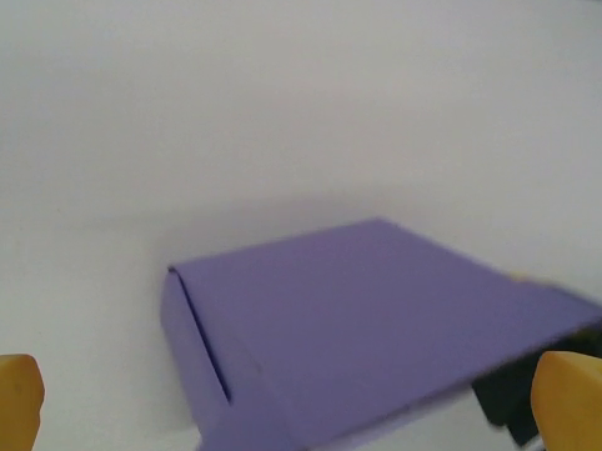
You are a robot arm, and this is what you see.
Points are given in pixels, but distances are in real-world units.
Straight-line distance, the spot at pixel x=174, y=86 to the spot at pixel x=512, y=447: 13 in.
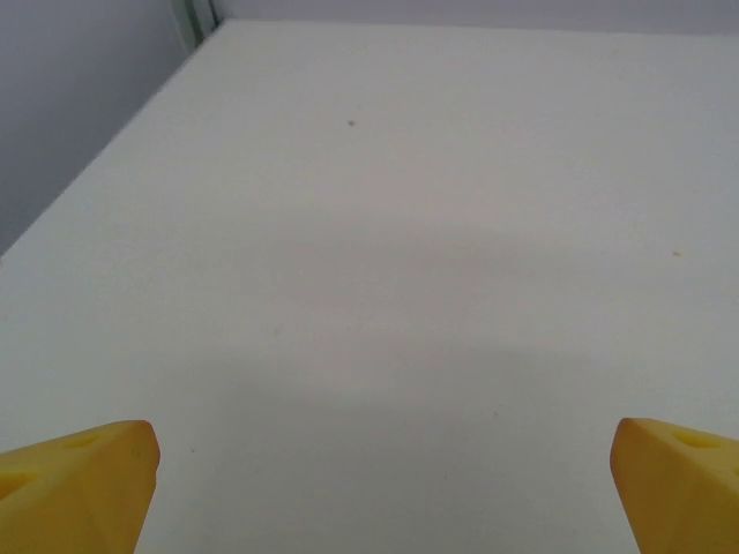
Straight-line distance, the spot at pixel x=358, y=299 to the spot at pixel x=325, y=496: 3 in.
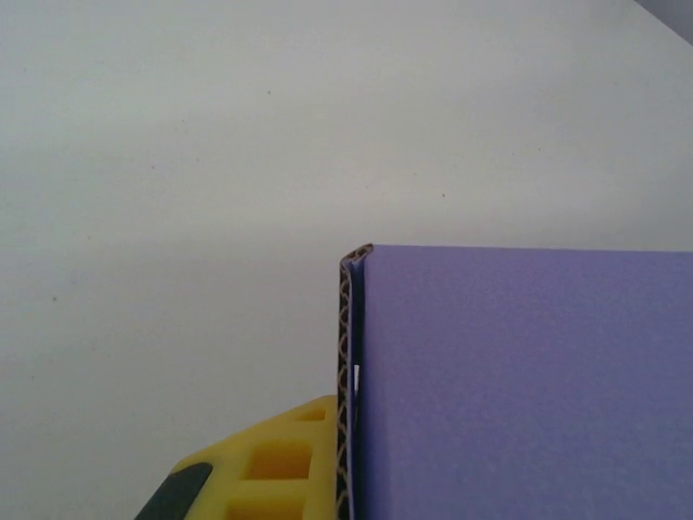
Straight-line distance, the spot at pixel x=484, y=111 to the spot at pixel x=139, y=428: 11 in.
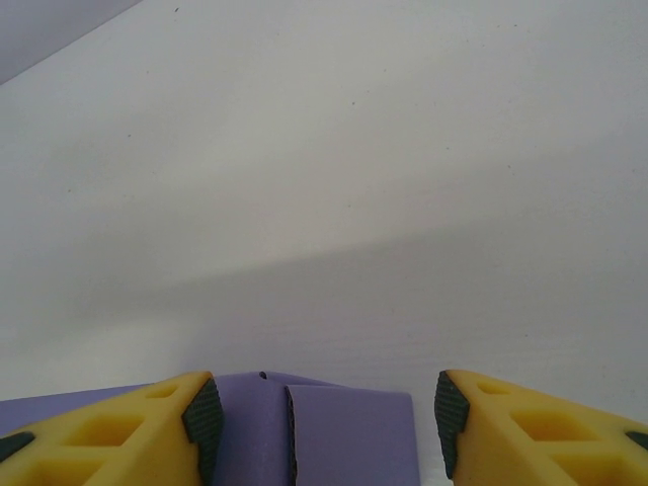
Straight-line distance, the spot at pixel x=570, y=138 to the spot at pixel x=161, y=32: 16 in.
